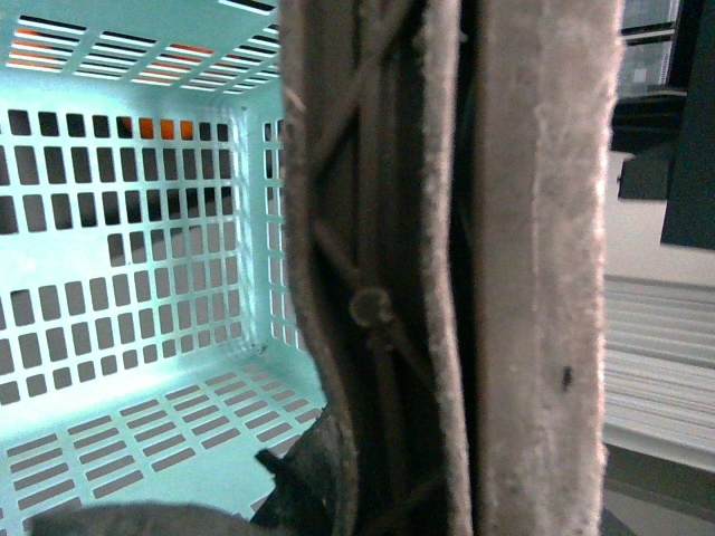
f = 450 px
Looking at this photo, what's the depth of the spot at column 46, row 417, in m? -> About 0.292 m from the camera.
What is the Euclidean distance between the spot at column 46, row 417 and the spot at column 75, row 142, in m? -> That's roughly 0.180 m.
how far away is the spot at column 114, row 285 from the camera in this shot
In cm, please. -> It's about 31.2 cm away.
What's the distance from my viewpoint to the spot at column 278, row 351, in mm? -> Somewhere near 366 mm.
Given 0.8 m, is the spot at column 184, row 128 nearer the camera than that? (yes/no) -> yes
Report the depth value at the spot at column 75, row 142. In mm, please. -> Around 277 mm.
